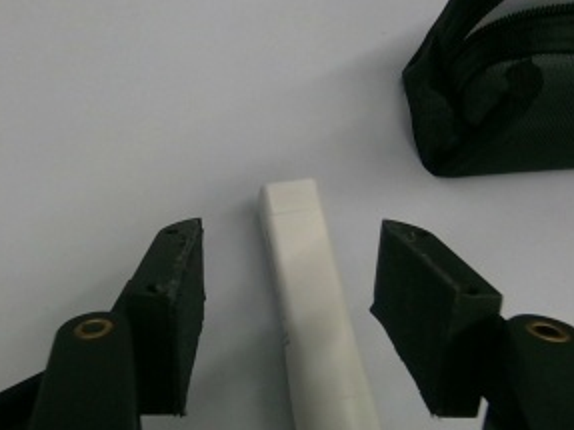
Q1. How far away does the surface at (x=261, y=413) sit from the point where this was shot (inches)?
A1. 5.4

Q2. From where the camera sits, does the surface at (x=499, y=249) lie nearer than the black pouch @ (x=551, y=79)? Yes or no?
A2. No

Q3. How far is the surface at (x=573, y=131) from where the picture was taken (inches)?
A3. 6.0

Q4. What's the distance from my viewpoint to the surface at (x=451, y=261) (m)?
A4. 0.084

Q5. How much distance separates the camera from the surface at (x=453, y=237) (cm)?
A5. 17.0

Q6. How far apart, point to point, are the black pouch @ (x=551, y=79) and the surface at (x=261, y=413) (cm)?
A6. 13.1

